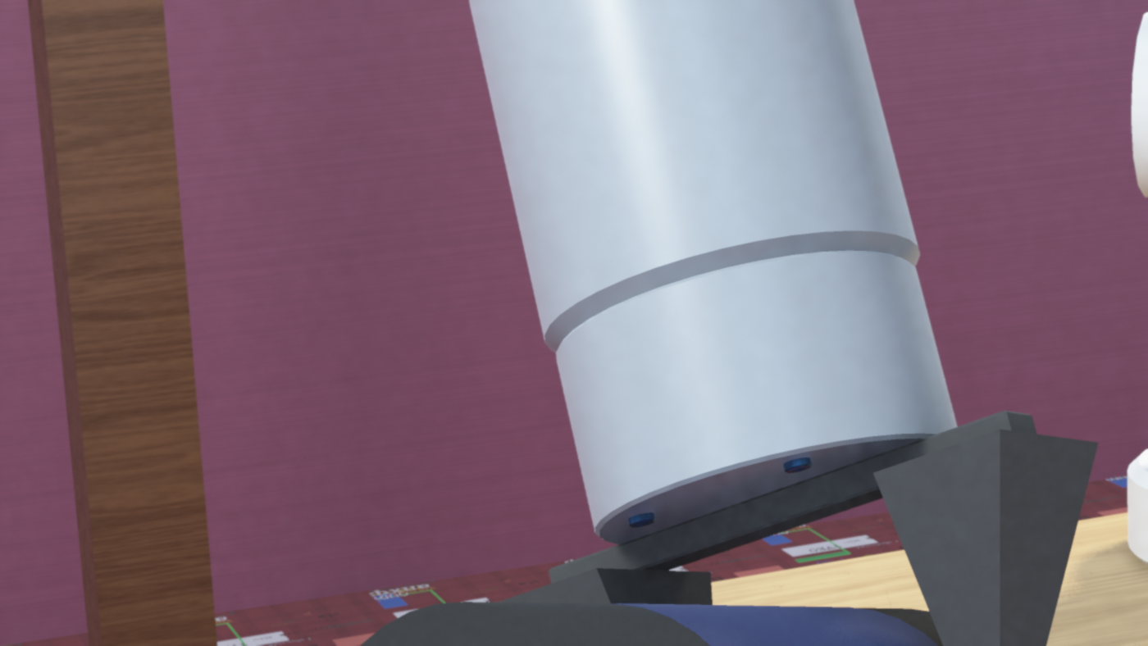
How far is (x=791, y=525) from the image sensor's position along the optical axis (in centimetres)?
51.2

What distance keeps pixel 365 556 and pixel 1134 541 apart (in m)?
2.564

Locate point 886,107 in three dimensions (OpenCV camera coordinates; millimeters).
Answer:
(408, -281, 3619)

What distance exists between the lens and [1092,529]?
1.043 meters

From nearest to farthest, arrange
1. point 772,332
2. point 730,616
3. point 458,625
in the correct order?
point 458,625 → point 730,616 → point 772,332

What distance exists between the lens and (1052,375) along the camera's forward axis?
3774 millimetres

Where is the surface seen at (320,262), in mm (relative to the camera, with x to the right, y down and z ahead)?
(-313, -74, 3416)

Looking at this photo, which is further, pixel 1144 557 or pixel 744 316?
pixel 1144 557

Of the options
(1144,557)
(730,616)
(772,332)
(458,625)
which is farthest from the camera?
(1144,557)

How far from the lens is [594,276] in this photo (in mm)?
497

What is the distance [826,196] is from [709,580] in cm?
8.9

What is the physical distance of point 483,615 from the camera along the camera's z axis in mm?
406

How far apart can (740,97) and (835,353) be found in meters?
0.049

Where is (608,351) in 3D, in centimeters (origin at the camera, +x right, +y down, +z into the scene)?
(0.6, 0.5, 49.7)

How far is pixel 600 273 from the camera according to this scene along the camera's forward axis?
1.629ft

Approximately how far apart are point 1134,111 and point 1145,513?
14.5 cm

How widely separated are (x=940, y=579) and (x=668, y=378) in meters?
0.059

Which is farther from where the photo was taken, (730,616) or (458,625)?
(730,616)

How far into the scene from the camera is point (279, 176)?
3.379 meters

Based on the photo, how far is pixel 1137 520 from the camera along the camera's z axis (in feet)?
3.255

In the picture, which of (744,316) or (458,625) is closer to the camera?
(458,625)

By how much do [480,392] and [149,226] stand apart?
111.3cm

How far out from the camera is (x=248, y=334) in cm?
340.5
